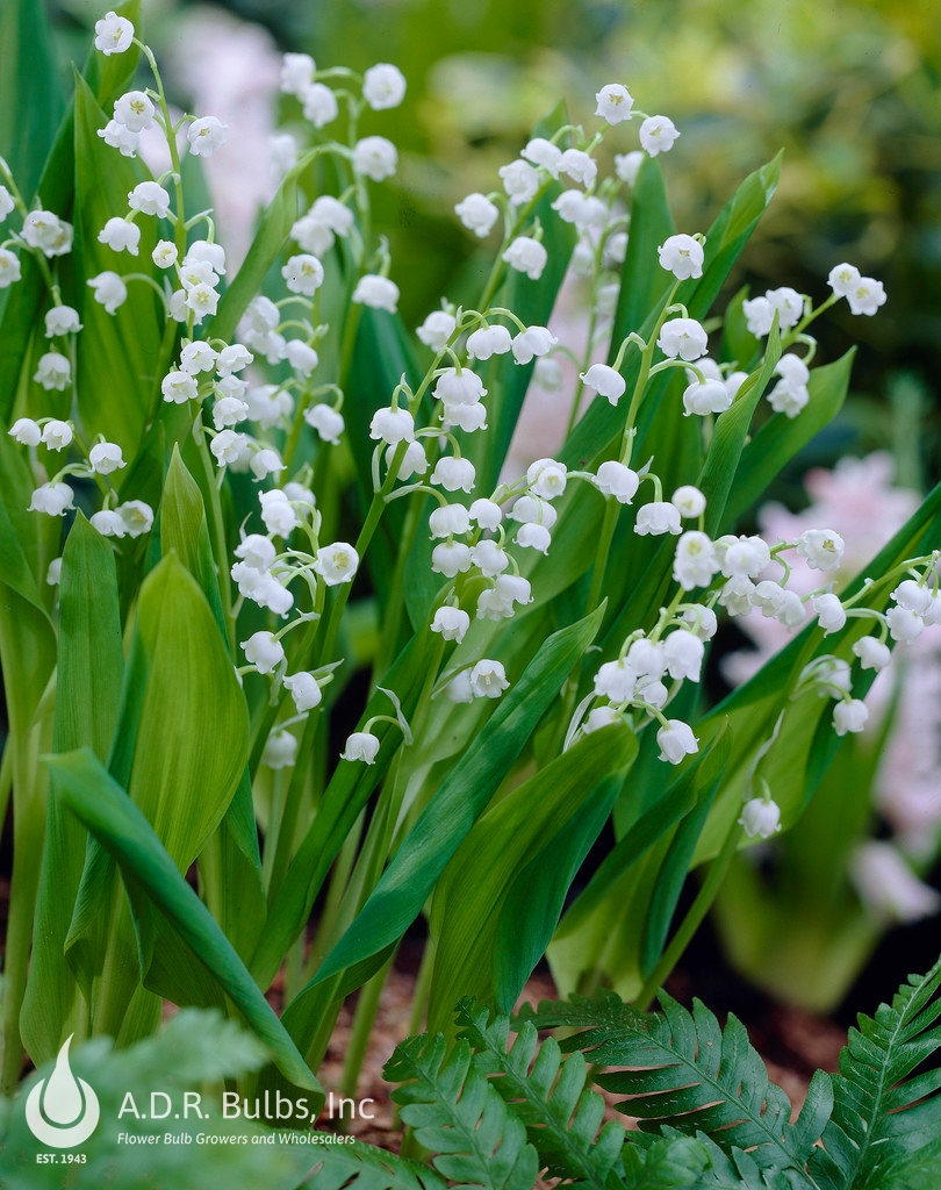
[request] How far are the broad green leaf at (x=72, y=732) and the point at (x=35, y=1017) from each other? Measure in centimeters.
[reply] ~6.4 centimeters
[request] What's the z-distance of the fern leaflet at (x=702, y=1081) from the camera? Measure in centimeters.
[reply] ~31.8 centimeters
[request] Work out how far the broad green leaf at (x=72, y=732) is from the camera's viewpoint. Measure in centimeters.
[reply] ~32.1 centimeters
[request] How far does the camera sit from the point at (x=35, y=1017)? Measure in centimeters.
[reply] ~33.6 centimeters
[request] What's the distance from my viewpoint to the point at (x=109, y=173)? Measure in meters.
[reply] ~0.341 meters
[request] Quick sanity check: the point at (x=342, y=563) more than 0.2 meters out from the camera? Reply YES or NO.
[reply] YES
